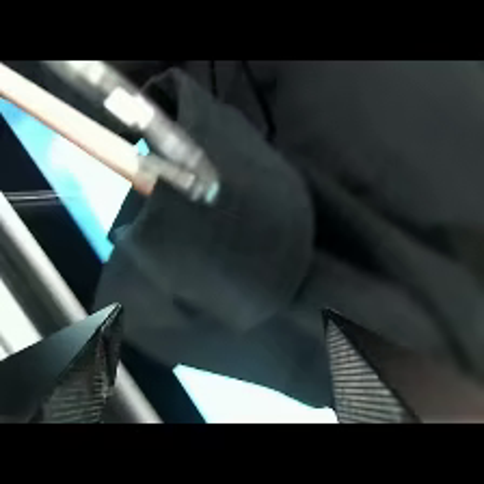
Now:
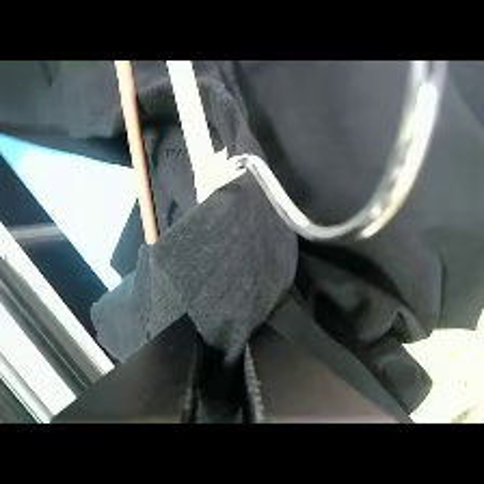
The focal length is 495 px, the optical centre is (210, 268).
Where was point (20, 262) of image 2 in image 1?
[14, 227]
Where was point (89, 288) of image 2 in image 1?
[84, 260]
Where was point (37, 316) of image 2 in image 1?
[29, 284]
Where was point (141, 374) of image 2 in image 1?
on the gripper
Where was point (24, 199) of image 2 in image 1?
[22, 162]
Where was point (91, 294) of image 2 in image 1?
[86, 267]
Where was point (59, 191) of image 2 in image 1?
[59, 156]
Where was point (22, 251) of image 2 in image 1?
[17, 216]
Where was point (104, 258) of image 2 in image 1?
[102, 230]
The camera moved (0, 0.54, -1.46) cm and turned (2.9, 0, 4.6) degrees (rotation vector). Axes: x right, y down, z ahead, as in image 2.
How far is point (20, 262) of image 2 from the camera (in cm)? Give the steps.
Same point in image 1: (14, 227)
Lens distortion: small
Without the rotation = (14, 227) rotated by (-2.9, 0, -4.6) degrees = (13, 268)
Shift in x = 13 − 20 = -7 px, too small to triangulate
Estimated depth ≈ 42.4 cm
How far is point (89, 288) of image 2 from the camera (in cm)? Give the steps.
Same point in image 1: (84, 260)
Lens distortion: small
Without the rotation = (84, 260) rotated by (-2.9, 0, -4.6) degrees = (85, 295)
Shift in y = 295 − 288 = 7 px, too small to triangulate
Estimated depth ≈ 42.2 cm
